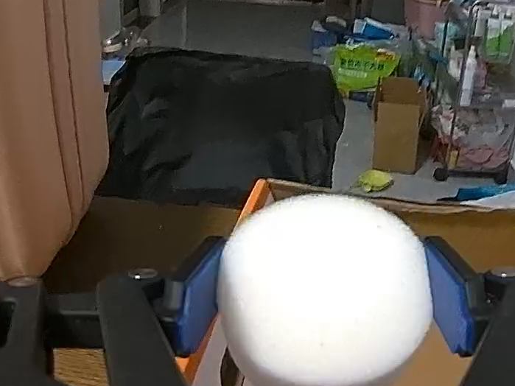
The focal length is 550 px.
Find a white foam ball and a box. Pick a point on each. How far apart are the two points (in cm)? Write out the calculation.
White foam ball: pixel (323, 278), depth ≈ 12.5 cm
Box: pixel (401, 102), depth ≈ 202.5 cm
Gap across the image ≈ 29.0 cm
Depth gap = 202.5 − 12.5 = 190.0 cm
Straight-line distance = √(gap across the image² + depth gap²) = √(29.0² + 190.0²) = 192.2 cm
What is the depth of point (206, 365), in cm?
21.3
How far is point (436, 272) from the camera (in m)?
0.132
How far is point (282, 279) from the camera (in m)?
0.125
